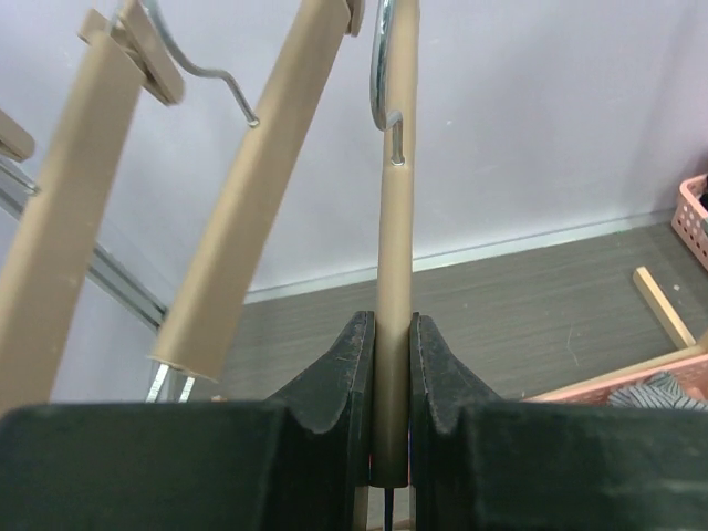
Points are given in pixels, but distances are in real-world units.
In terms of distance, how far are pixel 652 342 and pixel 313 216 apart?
470mm

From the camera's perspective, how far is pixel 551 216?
2.248 ft

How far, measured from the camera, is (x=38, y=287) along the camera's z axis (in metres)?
0.18

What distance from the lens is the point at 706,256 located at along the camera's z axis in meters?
0.60

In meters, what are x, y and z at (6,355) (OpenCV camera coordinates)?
(-0.113, 0.029, 0.164)

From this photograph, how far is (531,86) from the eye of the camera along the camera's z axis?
0.51m

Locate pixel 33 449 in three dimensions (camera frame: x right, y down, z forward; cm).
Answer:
(-2.2, 1.3, 3.4)

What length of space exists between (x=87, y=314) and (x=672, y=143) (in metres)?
0.80

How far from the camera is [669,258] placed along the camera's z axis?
25.09 inches

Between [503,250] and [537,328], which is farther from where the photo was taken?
[503,250]

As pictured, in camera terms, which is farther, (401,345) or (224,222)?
(224,222)

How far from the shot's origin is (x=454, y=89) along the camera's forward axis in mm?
508

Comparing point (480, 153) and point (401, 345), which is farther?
point (480, 153)

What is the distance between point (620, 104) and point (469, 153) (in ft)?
0.60

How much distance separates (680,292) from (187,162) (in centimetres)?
65.0

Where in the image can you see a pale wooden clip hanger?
(396,221)

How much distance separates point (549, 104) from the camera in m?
0.53

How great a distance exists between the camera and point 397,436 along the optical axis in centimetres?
11.8
